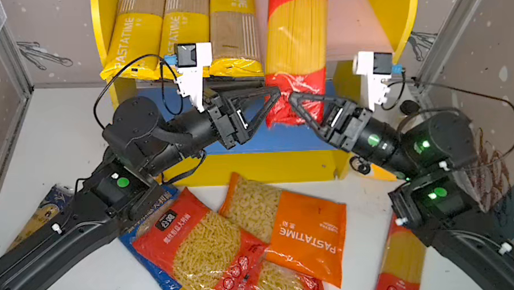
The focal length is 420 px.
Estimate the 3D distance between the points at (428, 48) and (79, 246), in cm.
111.4
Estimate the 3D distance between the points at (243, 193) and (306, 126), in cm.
39.5
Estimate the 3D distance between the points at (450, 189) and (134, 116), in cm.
42.6
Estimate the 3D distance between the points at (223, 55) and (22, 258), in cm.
41.3
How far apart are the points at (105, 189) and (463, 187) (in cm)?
96.0
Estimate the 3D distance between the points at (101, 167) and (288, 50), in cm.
30.8
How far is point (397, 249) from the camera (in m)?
0.89
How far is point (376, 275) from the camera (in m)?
0.87
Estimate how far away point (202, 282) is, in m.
0.80
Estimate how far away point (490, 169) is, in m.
0.99
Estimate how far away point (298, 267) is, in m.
0.86
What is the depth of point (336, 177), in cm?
102.5
